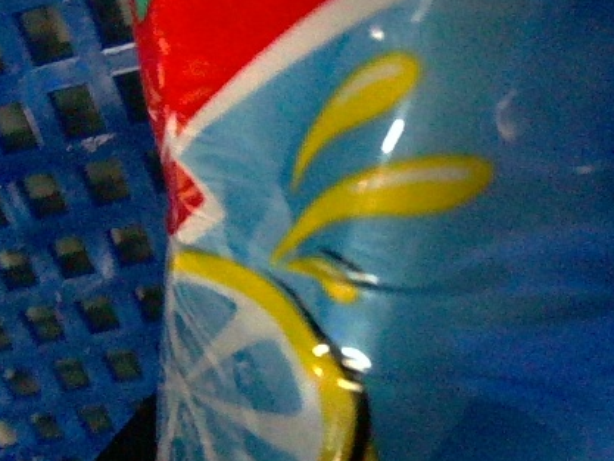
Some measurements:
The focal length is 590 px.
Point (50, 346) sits 5.7 inches from the camera.
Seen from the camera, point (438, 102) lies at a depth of 2.7 inches.
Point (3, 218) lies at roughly 5.1 inches from the camera.
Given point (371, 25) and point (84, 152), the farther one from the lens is point (84, 152).
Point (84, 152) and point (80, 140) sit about 0.1 inches from each other.
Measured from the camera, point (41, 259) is 5.3 inches away.
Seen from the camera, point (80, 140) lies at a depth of 4.8 inches.
